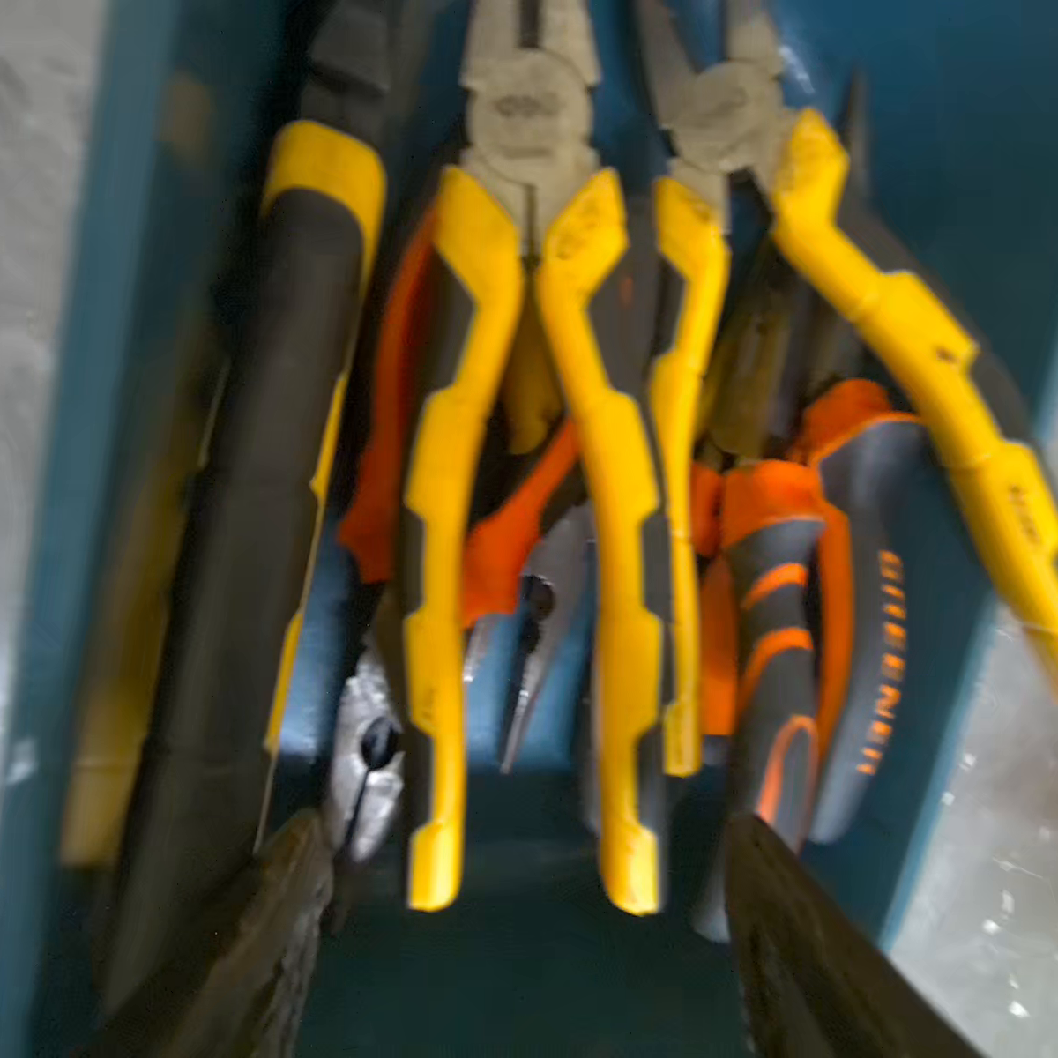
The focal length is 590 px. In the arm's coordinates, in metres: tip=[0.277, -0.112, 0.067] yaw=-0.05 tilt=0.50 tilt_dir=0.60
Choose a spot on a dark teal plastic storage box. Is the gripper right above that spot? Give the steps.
Dark teal plastic storage box: pixel (993, 230)
Going straight down, the gripper lands at: (425, 683)
Error right in the image ≈ 0.117 m
Error up in the image ≈ 0.100 m
Image right, in the arm's axes = (cos(yaw), sin(yaw)) = (cos(-0.05), sin(-0.05)) = (0.999, -0.050)
Image up, in the arm's axes = (-sin(yaw), cos(yaw)) = (0.050, 0.999)
Move = error right × image right + error up × image up = 0.117 × (0.999, -0.050) + 0.100 × (0.050, 0.999) = (0.122, 0.094) m
Target = tip + move = (0.277, -0.112) + (0.122, 0.094) = (0.399, -0.018) m
Length of the move = √(0.122² + 0.094²) = 0.154 m
Lined up (within 0.02 m)? 0.154 ≥ 0.02, so no
